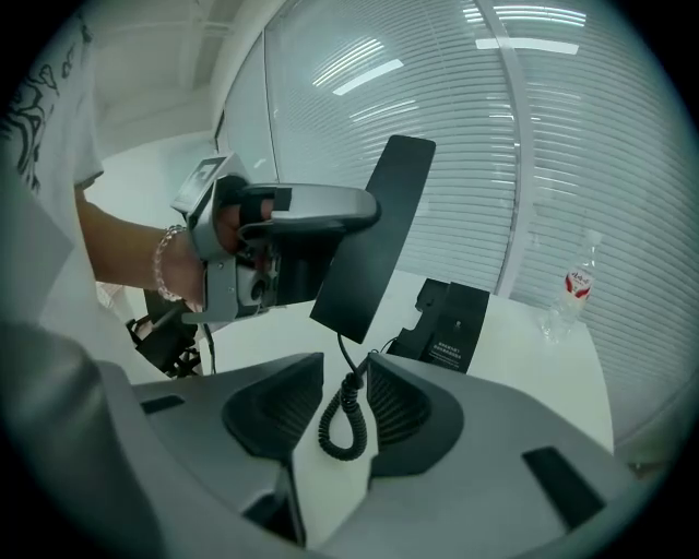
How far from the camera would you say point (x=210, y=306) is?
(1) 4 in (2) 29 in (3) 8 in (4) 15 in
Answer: (1)
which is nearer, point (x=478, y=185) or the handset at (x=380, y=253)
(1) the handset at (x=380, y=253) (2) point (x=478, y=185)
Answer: (1)
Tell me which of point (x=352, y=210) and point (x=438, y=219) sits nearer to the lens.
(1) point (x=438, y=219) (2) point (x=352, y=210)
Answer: (2)
